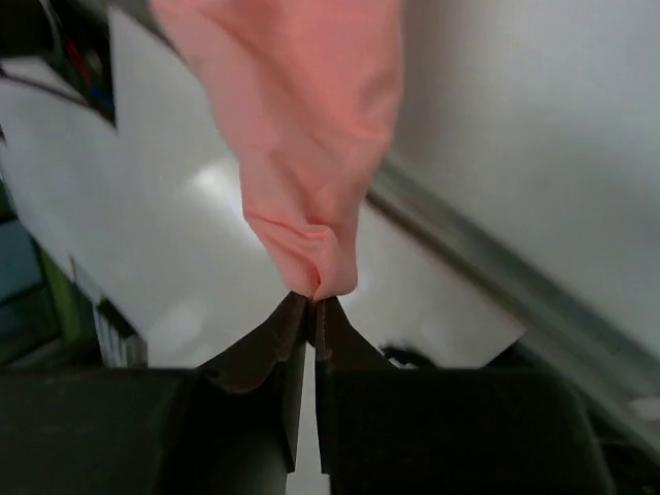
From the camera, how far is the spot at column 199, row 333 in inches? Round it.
21 inches.
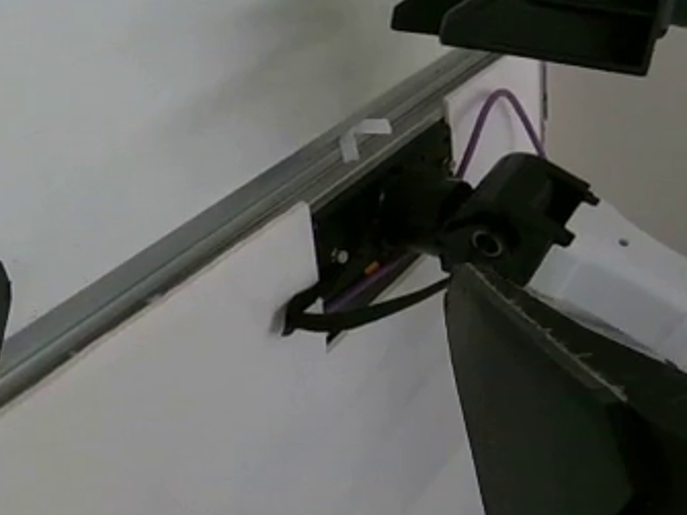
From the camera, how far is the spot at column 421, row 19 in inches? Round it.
17 inches.
